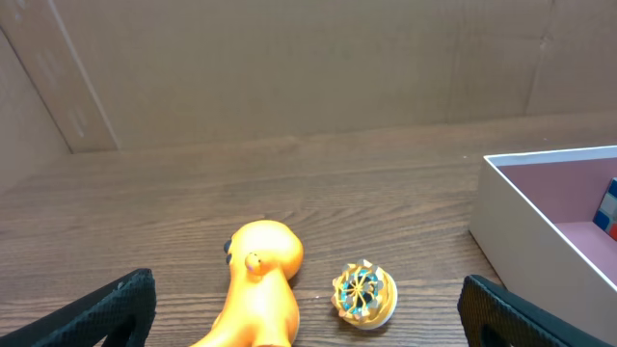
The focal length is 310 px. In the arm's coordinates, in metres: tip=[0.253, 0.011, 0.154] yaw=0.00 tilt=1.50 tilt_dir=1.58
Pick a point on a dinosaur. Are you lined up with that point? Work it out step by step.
Dinosaur: pixel (260, 280)
Going straight down, the gripper lands: below the image
Offset right in the image ≈ -0.044 m
Offset up in the image ≈ 0.093 m
Image right, in the arm's axes = (cos(yaw), sin(yaw)) = (cos(0.00), sin(0.00)) = (1.000, 0.000)
Image up, in the arm's axes = (-sin(yaw), cos(yaw)) = (0.000, 1.000)
Move = offset right * image right + offset up * image up = -0.044 * (1.000, 0.000) + 0.093 * (0.000, 1.000) = (-0.044, 0.093) m
New position = tip + move = (0.253, 0.011) + (-0.044, 0.093) = (0.209, 0.104) m
Distance to move = sqrt((-0.044)^2 + 0.093^2) = 0.103 m
Lined up (within 0.02 m)? 0.103 >= 0.02, so no
